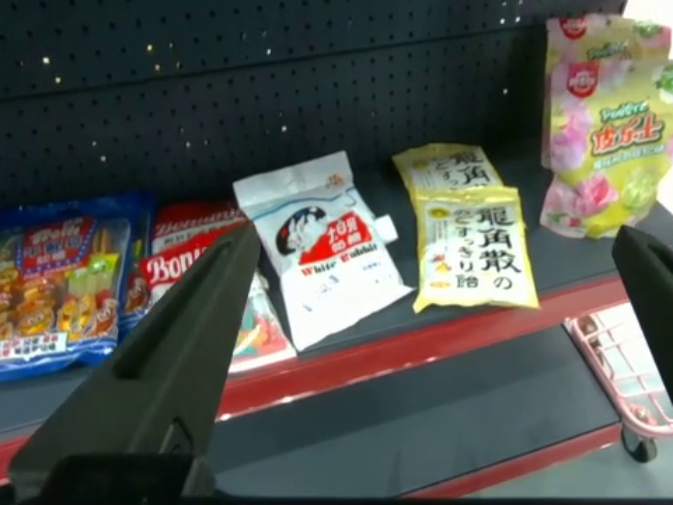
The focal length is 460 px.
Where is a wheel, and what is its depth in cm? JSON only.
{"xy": [640, 448], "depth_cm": 86.1}
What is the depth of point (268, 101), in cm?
56.2
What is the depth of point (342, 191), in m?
0.55
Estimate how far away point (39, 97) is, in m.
0.48
